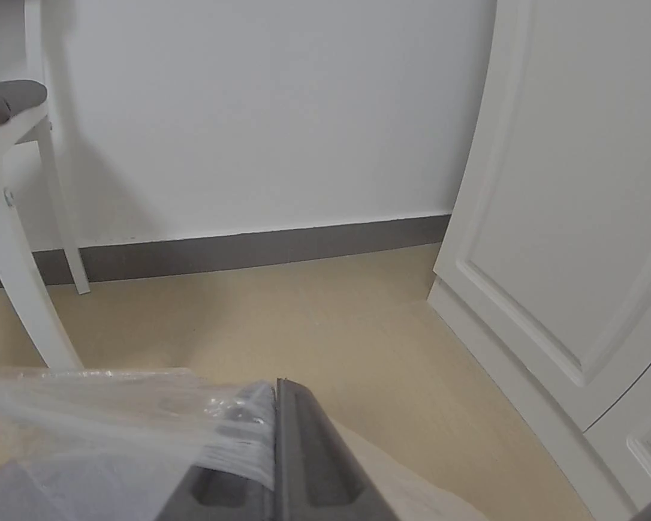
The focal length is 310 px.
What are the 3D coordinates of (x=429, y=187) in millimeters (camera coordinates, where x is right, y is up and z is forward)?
(277, 185, 796)

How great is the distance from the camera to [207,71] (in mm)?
448

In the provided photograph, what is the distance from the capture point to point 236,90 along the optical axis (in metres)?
0.487

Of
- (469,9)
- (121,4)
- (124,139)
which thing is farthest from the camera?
(469,9)

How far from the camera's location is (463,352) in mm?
589

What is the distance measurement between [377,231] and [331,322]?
11.80 inches

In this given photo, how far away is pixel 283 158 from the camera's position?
0.599 m

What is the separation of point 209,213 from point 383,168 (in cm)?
40.7

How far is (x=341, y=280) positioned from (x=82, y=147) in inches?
24.03

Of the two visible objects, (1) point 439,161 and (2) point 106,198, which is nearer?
(2) point 106,198

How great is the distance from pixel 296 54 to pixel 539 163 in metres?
0.440

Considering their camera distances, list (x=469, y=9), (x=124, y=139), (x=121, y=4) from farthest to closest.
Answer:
1. (x=469, y=9)
2. (x=124, y=139)
3. (x=121, y=4)

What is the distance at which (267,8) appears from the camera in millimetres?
423

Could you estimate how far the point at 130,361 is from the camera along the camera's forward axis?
0.451 meters

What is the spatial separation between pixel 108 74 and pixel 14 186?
0.293 m

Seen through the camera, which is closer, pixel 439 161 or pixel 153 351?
pixel 153 351

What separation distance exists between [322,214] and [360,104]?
259 millimetres

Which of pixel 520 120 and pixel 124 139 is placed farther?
pixel 124 139

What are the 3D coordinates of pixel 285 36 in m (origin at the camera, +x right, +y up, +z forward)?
(-0.059, 0.397, 0.464)

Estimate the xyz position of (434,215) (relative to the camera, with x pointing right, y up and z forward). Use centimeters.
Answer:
(30.7, 12.1, 85.6)

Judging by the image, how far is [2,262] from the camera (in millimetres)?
146

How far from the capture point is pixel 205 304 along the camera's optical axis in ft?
1.952

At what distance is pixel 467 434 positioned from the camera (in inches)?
17.55
